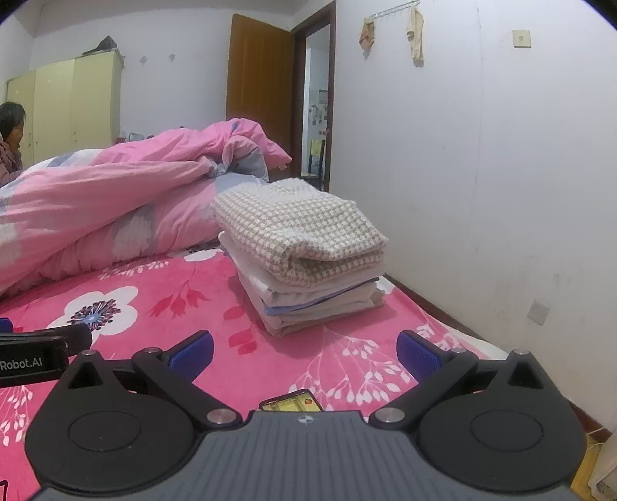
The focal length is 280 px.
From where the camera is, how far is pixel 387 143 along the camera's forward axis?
165.7cm

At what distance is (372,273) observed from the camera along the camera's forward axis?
0.496 metres

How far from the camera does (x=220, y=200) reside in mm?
535

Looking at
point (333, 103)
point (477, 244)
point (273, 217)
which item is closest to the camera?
point (273, 217)

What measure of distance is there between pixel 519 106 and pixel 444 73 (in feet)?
1.549

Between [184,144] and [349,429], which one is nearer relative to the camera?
[349,429]

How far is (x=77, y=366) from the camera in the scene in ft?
0.226

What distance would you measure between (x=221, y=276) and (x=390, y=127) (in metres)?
1.472

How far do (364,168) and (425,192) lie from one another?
61.6cm

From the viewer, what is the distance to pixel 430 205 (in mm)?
1437

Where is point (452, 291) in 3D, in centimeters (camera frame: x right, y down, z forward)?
(72.9, 9.9, 138.7)

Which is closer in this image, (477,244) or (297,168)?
(477,244)

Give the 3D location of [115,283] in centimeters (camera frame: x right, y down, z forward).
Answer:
(-48.9, 2.8, 60.5)

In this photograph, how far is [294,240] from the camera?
39.5cm

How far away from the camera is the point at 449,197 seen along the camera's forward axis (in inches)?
51.68

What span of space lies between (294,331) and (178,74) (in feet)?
10.321

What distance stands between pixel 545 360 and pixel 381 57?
6.341 feet

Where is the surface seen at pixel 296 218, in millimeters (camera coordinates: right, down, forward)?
(-25, -86, 457)

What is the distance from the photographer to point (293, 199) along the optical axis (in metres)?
0.472

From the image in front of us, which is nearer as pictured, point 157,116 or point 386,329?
point 386,329

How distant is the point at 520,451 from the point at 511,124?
1330mm

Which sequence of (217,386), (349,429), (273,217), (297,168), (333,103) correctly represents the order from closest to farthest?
(349,429)
(217,386)
(273,217)
(333,103)
(297,168)

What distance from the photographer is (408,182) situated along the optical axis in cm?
156.0
